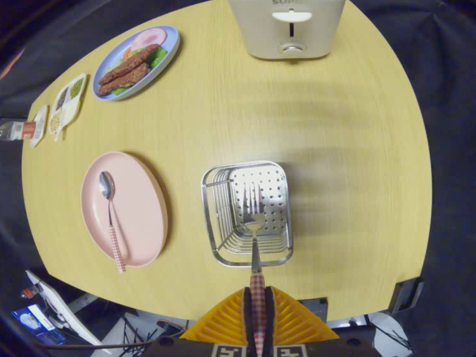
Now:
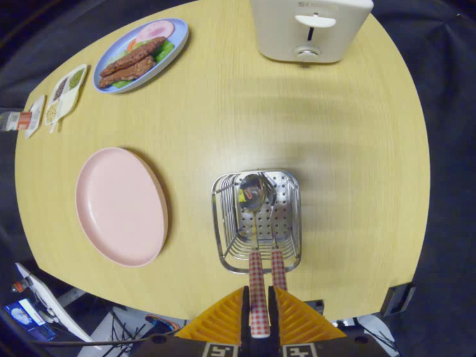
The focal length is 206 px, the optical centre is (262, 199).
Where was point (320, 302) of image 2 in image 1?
[324, 299]
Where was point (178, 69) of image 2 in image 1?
[172, 73]
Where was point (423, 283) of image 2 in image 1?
[432, 278]
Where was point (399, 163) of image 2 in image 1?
[397, 154]
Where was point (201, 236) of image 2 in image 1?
[200, 235]
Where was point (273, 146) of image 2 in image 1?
[266, 143]
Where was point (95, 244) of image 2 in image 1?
[100, 246]
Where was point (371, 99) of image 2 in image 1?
[363, 92]
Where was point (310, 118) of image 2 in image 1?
[302, 114]
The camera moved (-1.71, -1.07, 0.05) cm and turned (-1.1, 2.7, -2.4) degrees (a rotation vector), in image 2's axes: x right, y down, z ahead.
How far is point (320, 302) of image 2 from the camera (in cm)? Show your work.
In image 1: (324, 299)
Lens distortion: too large to triangulate
Estimated depth ≈ 28.6 cm
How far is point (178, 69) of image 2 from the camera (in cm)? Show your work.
In image 1: (172, 73)
Lens distortion: too large to triangulate
Estimated depth ≈ 24.1 cm
